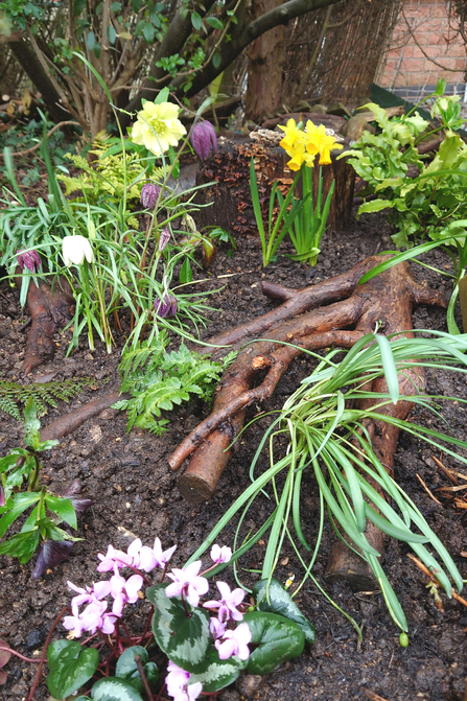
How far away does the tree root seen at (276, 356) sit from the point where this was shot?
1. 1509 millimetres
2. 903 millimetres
2.
